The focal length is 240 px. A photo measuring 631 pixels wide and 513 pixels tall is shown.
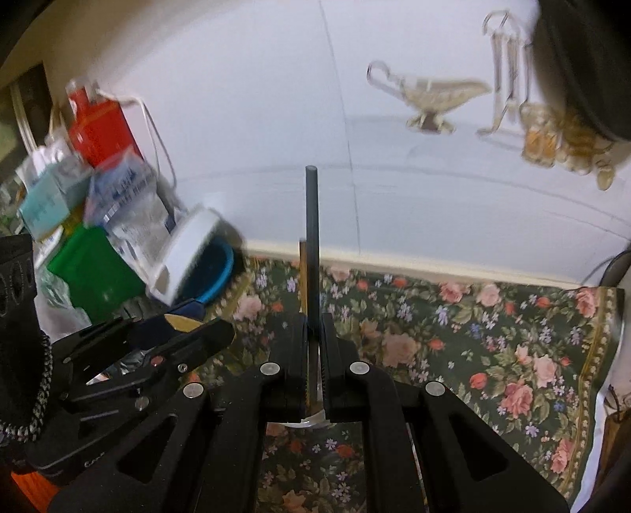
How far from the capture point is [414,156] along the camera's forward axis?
9.72 inches

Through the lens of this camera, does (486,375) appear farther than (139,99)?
No

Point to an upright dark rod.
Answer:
[311,237]

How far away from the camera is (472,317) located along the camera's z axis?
31.3 centimetres

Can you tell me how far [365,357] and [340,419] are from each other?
27.5 cm

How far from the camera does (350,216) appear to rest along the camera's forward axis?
351mm

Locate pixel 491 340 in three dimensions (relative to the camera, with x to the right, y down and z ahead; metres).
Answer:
(0.279, 0.121, 0.278)

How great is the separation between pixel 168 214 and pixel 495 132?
54.0 centimetres

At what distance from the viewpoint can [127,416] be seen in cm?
6.4

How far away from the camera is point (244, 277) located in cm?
46.4

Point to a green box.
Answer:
[90, 268]

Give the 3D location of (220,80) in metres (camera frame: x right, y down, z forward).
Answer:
(-0.117, -0.240, 0.242)

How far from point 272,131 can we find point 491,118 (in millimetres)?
271

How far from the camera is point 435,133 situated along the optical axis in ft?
0.710

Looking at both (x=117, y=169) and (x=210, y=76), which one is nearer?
(x=210, y=76)

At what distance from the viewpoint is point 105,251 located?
1.082ft

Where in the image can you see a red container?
[98, 130]

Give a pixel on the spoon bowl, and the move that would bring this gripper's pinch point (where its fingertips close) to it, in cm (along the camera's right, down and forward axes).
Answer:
(182, 322), offset (-8.4, 0.4, 1.3)

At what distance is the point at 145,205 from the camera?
0.352m

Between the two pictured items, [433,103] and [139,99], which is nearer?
[433,103]

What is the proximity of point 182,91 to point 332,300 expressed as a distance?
1.372ft

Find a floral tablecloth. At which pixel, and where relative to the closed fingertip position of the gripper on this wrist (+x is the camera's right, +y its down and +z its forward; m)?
[473,339], offset (0.246, 0.082, 0.160)
